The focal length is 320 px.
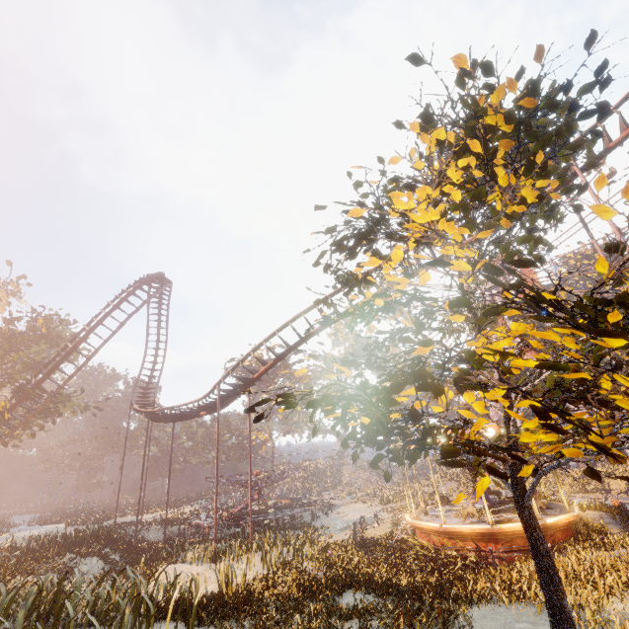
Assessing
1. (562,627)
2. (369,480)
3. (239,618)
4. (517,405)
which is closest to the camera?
(517,405)

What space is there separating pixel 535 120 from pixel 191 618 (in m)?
10.7

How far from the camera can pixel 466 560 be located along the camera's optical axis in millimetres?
13115

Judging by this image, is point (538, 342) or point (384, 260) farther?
point (384, 260)

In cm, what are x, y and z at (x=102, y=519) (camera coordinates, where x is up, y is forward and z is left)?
(-2193, 3372, 2264)

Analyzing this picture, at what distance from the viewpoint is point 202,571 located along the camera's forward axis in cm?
1385

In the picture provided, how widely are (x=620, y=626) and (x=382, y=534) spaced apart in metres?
15.4

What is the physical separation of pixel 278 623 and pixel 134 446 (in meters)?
80.8

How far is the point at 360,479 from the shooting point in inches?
2114

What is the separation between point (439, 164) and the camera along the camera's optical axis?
4212mm

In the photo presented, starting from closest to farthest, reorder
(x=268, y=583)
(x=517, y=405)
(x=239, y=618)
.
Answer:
(x=517, y=405) → (x=239, y=618) → (x=268, y=583)

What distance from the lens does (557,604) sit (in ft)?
10.6

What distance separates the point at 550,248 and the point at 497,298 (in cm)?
5207

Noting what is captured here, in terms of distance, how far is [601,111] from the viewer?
4.16m

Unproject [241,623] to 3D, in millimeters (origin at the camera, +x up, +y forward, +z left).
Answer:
(-6770, 6907, 1597)

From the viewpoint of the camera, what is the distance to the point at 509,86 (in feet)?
10.2

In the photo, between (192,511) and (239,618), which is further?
(192,511)

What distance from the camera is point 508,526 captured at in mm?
12530

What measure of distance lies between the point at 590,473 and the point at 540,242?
9.61ft

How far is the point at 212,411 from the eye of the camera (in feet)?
76.6

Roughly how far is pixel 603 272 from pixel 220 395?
21277mm

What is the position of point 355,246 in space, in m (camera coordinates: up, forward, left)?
(0.99, 4.63, -0.61)
